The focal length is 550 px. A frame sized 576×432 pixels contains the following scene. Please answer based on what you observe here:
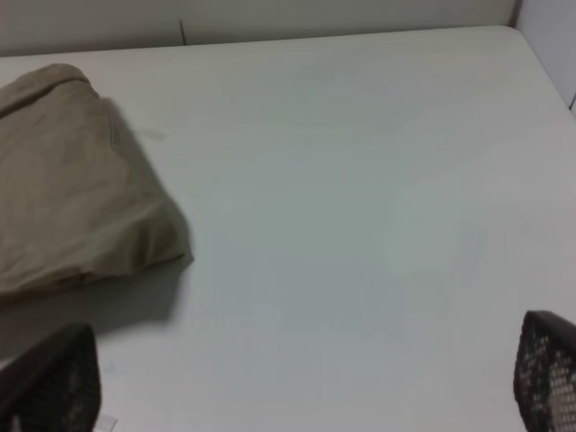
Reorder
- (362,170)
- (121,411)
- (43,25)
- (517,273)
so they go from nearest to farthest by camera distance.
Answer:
(121,411)
(517,273)
(362,170)
(43,25)

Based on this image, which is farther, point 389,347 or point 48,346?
point 389,347

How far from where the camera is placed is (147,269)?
0.462m

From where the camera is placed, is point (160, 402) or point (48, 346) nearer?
point (48, 346)

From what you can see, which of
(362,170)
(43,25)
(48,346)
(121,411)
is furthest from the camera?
(43,25)

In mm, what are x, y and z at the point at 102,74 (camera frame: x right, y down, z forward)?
(-220, -167, 647)

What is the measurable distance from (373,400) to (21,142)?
38.0cm

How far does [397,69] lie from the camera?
2.086ft

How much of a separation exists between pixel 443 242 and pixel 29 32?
0.537m

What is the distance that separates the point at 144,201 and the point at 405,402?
0.835 feet

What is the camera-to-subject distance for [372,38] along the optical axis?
68.1 centimetres

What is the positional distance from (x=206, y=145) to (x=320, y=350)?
25.4 cm

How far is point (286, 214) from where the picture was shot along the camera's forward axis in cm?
49.8

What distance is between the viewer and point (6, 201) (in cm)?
45.9

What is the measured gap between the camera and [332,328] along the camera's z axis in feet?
1.384

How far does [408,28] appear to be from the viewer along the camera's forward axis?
2.270ft

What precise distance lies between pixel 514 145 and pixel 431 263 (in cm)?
17.6

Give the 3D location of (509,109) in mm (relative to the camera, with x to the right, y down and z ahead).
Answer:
(232, -114, 585)

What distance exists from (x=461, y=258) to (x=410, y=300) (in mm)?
62

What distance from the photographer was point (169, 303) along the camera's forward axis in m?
0.440

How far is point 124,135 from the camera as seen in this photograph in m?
0.576

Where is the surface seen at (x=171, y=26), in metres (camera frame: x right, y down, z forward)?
(-0.144, -0.230, 0.669)
